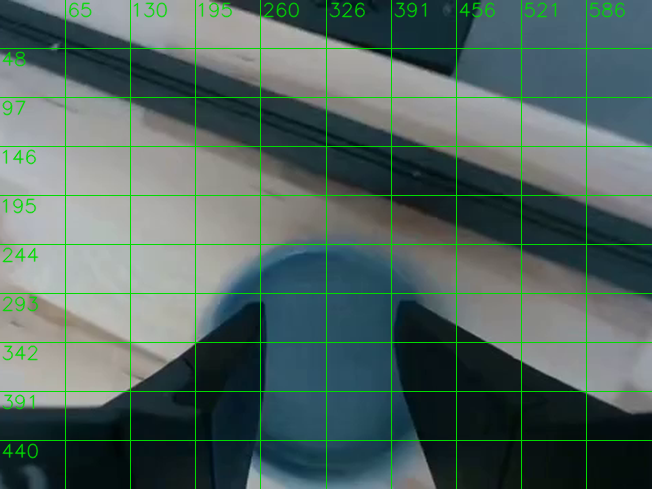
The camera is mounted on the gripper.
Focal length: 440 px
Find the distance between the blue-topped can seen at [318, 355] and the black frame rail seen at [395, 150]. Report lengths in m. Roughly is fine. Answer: 0.07m
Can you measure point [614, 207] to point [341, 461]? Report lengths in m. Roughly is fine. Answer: 0.12m
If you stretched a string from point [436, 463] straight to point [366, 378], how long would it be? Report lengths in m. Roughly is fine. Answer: 0.04m
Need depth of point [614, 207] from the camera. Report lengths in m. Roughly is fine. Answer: 0.16m
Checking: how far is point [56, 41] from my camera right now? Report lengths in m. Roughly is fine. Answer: 0.18m
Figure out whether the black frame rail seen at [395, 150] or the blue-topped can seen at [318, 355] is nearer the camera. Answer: the blue-topped can
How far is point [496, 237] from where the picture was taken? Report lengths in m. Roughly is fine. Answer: 0.16m
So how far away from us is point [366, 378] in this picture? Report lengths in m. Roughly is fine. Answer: 0.12m
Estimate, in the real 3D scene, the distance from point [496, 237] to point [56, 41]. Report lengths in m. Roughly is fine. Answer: 0.19m
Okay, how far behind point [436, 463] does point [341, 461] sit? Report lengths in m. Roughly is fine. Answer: 0.04m
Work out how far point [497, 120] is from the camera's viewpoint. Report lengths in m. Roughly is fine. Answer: 0.16m
